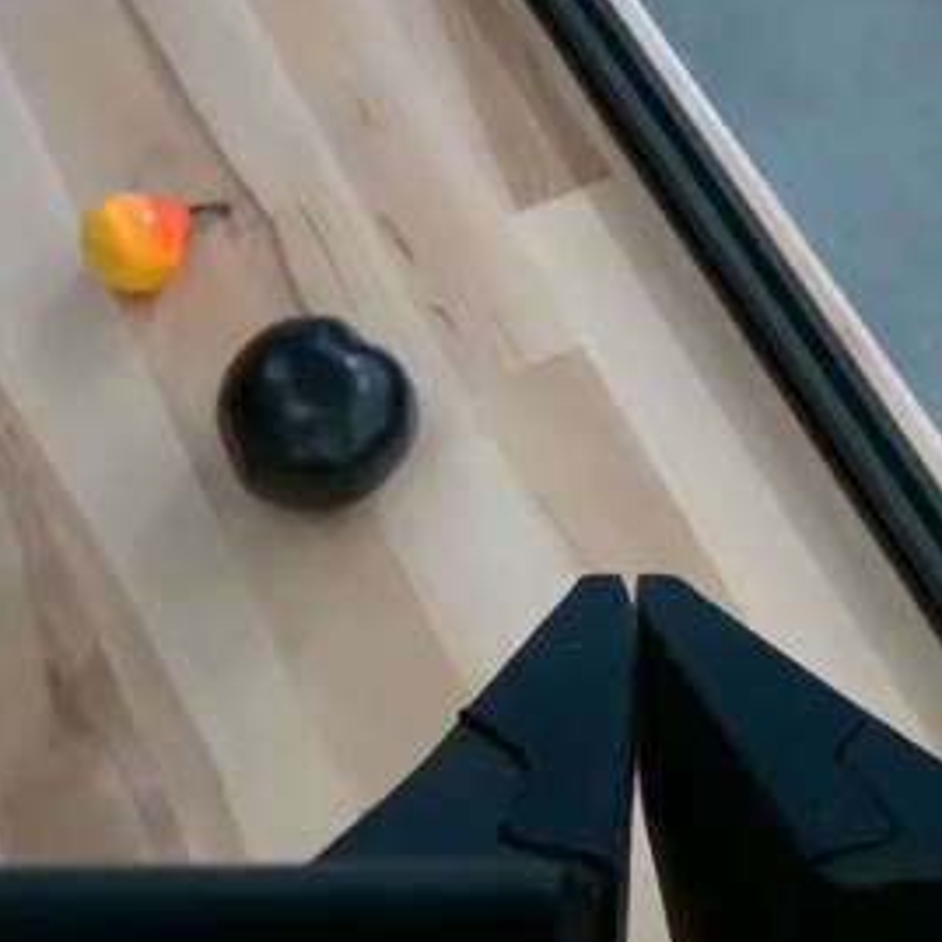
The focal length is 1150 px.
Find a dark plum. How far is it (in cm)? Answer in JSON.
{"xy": [313, 404], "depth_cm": 32.2}
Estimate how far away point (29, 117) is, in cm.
39.4
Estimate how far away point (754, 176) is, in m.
0.417
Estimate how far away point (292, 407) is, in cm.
32.2
